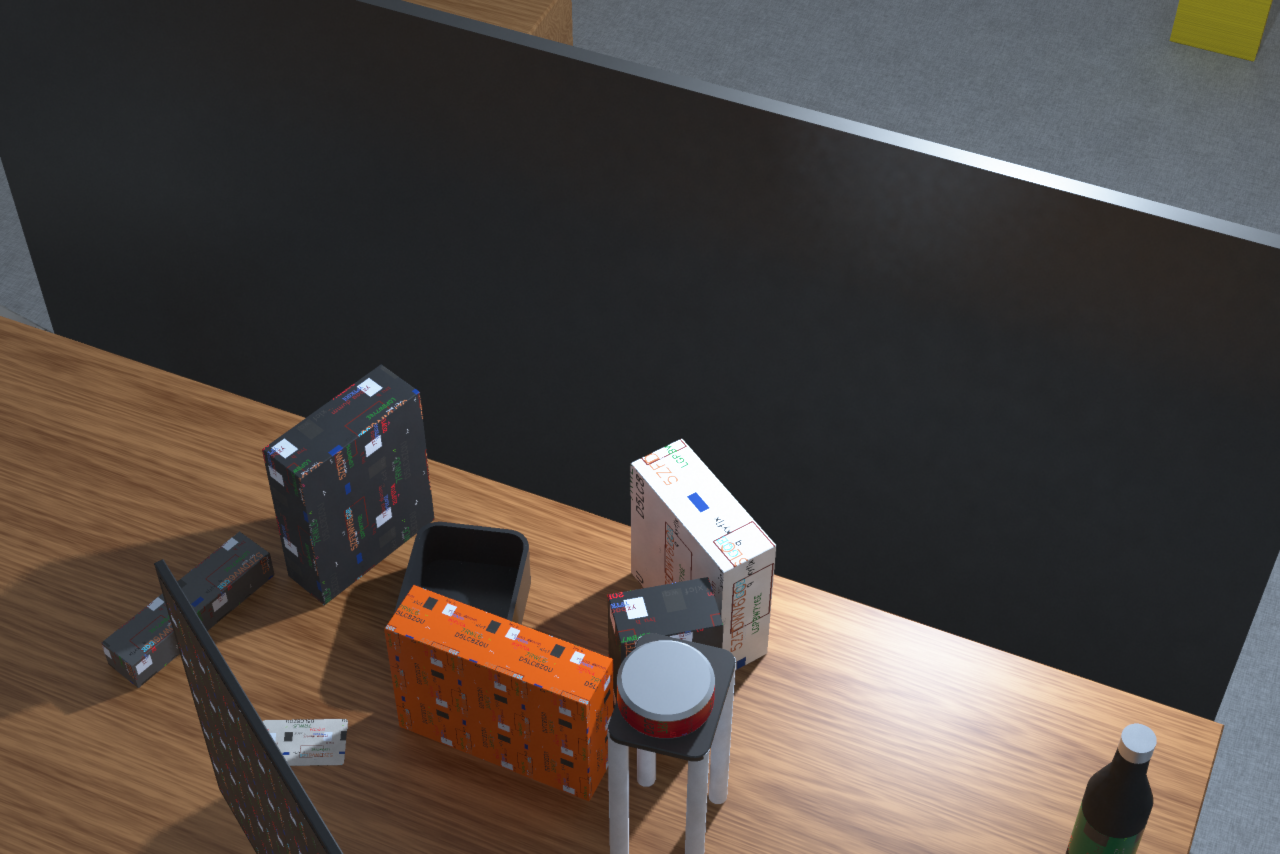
Along the viewing direction, how far away is point column 323, row 386? Give it in m.
Answer:
approx. 2.74 m
Which is farther out, point column 367, row 493 or the can located at column 665, row 689?
Answer:
point column 367, row 493
Find the distance between the box located at column 350, row 483 and point column 179, row 690. Give it in m.
Answer:
approx. 0.27 m
Estimate the distance that separates point column 423, row 469 and the bottle located at column 1117, row 799. Give it in m.
Answer:
approx. 0.79 m
From the can located at column 665, row 689, how far is point column 367, row 493? Give it in m.
Answer:
approx. 0.48 m
I'd like to know which is nearer the camera: the box located at column 350, row 483 or point column 132, row 73.
Answer:
the box located at column 350, row 483
Is the gap between the camera and the bottle located at column 1117, row 799 smaller than 3.2 m? (Y/N)
Answer:
Y
Compute the depth of point column 179, row 690 in camera coordinates. Give it in m.
Answer:
approx. 2.03 m
